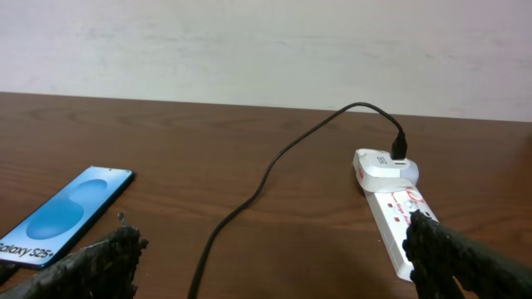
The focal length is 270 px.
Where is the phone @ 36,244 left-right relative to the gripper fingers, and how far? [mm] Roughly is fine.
left: 233
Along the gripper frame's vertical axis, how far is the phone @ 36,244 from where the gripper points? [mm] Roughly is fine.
down: 131
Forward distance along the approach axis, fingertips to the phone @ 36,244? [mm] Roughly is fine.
134
